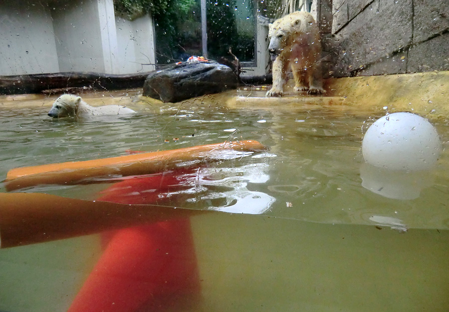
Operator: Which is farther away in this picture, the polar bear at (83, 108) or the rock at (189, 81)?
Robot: The rock
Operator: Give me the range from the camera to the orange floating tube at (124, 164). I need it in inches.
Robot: 70.2 inches
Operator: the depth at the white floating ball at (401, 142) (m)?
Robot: 1.658 metres
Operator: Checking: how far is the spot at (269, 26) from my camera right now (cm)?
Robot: 426.4 centimetres
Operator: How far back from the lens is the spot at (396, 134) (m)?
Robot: 1.677 metres
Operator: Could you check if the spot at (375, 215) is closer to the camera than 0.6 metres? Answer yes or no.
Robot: No
